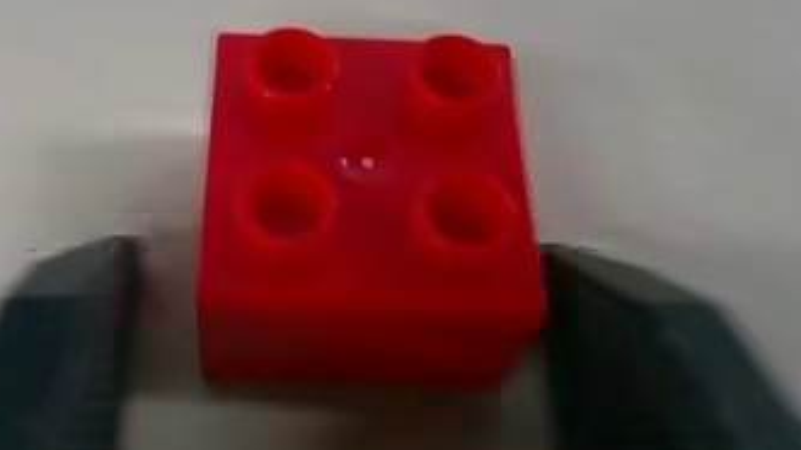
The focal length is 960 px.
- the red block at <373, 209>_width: 0.03 m
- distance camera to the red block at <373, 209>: 0.09 m
